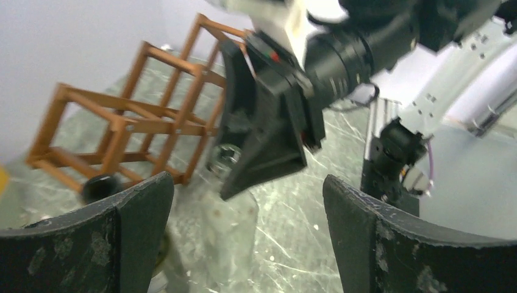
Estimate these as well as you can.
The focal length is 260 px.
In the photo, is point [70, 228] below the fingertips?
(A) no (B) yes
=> B
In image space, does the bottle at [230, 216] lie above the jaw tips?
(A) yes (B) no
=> B
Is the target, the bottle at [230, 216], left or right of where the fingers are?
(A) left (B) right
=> A
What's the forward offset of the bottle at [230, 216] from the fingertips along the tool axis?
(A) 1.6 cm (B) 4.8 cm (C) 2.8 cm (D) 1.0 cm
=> C
